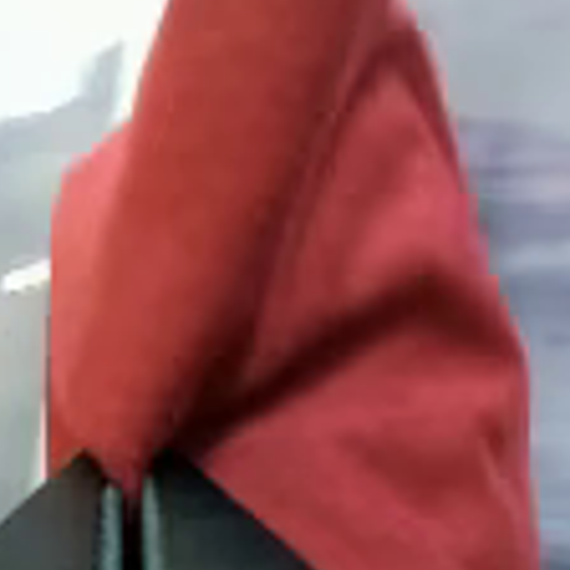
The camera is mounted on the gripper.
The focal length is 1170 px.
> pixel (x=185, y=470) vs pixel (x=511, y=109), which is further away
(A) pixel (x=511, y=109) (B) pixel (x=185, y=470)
A
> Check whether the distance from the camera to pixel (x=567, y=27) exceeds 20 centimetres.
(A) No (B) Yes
B
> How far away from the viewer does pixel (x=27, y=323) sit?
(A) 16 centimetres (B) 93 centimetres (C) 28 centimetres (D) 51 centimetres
D
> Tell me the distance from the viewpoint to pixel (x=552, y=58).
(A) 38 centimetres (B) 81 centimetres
A
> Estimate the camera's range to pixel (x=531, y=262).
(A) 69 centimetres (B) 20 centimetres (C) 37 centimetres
C
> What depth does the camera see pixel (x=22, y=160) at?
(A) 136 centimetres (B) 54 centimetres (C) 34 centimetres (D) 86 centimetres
B
